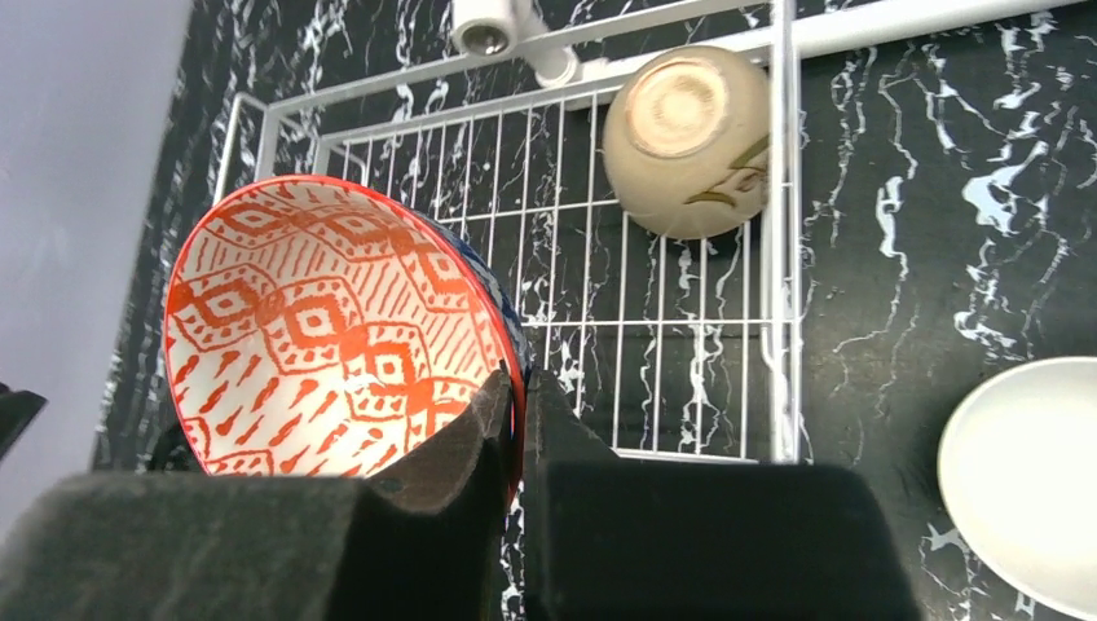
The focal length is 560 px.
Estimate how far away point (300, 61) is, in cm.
62.3
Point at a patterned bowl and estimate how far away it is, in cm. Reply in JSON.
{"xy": [344, 326], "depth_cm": 18.5}
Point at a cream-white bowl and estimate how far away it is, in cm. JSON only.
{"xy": [1018, 456], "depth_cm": 29.9}
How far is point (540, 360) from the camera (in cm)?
43.9
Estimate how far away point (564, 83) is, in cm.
41.4
